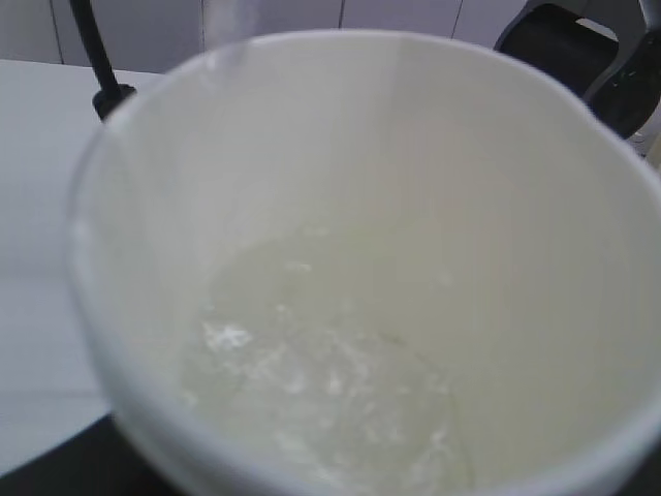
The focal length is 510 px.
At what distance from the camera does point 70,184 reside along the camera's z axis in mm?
433

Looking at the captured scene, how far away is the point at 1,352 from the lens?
0.306 meters

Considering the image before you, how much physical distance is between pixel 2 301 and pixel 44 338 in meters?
0.045

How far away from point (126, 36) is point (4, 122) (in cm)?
83.0

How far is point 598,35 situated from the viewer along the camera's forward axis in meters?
0.273

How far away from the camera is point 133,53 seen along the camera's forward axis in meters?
1.246

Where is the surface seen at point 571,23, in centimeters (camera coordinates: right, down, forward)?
(13.2, -11.4, 28.1)

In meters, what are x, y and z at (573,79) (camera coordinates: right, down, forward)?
(0.133, -0.083, 0.280)

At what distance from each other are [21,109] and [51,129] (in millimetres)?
52

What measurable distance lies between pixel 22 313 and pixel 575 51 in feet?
1.207

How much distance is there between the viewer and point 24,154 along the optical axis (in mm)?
457

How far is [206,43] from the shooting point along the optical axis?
1279 mm

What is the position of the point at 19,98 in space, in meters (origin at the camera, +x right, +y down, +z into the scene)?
(-0.321, -0.137, 0.528)

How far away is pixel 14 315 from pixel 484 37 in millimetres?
1347

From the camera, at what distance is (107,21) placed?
1.194 meters

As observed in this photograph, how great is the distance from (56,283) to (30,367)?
0.224 ft

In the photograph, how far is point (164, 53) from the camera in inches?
49.19

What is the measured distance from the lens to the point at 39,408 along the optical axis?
0.930 ft
